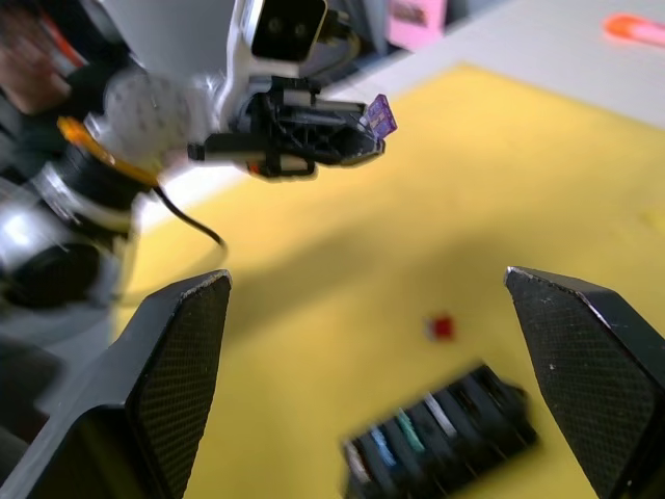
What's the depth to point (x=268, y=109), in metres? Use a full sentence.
In this image, the depth of point (x=268, y=109) is roughly 0.221m.
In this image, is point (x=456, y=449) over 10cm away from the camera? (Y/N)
Y.
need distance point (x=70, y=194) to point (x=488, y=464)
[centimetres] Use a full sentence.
Going straight from point (x=70, y=194) to point (x=488, y=464) covers 30.7cm.
